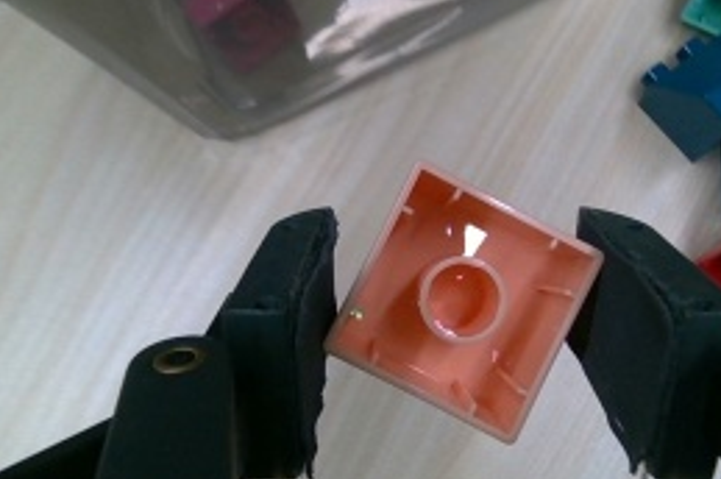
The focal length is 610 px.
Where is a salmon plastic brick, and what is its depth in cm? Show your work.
Pixel: (457, 310)
Edges: (371, 255), (558, 348)
Span in pixels = √((558 − 371)² + (348 − 255)²) = 209 px
Actual span ≈ 3.2 cm
Depth = focal length × actual span / span in pixels = 610 × 3.2 / 209 = 9.3 cm
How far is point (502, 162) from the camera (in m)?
0.216
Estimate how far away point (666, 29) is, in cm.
22.4
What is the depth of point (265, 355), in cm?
7.5
